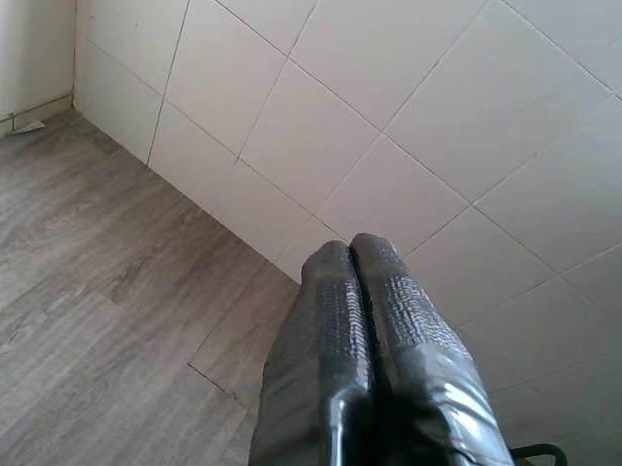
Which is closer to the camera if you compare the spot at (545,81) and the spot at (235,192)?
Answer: spot at (545,81)
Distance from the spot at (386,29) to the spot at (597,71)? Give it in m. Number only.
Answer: 0.278
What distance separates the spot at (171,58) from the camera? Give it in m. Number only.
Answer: 0.770
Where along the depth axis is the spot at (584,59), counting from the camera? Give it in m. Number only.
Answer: 0.503
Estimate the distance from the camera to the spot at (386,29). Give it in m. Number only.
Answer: 0.577
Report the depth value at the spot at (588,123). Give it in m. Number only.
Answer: 0.541
